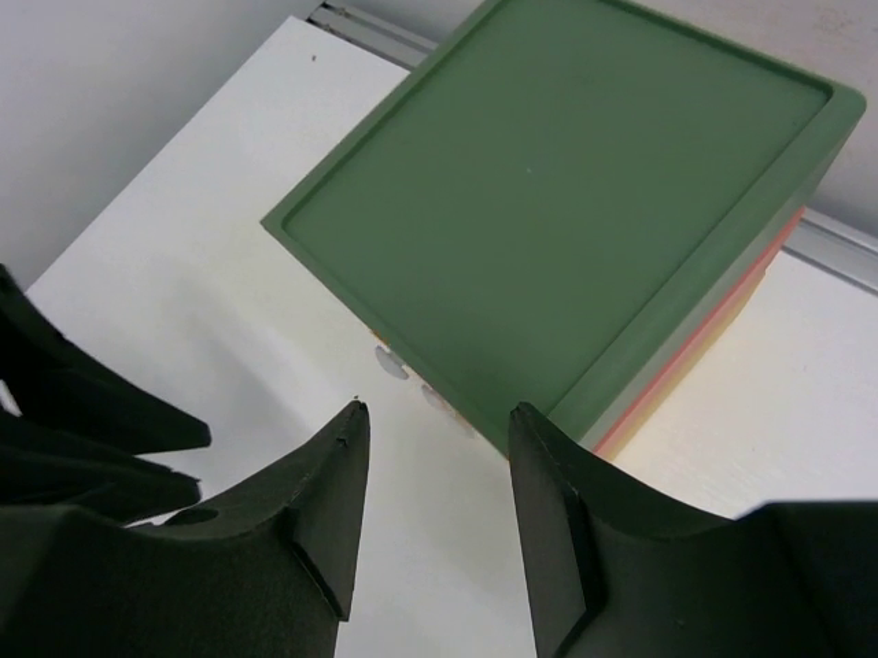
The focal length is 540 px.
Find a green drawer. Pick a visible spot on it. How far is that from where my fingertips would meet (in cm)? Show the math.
Where the fingertips would meet: at (438, 414), depth: about 14.9 cm
Green drawer: at (546, 206), depth: about 23.1 cm
Ahead = object depth - fingertip depth = 23.1 - 14.9 = 8.2 cm
Right of the fingertips: about 4.5 cm
Down from the fingertips: about -7.7 cm
Total distance = sqrt(ahead^2 + right^2 + down^2) = sqrt(8.2^2 + 4.5^2 + (-7.7)^2) = 12.1 cm
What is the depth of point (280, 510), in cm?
7.6
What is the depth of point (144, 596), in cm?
4.2
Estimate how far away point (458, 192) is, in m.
0.246
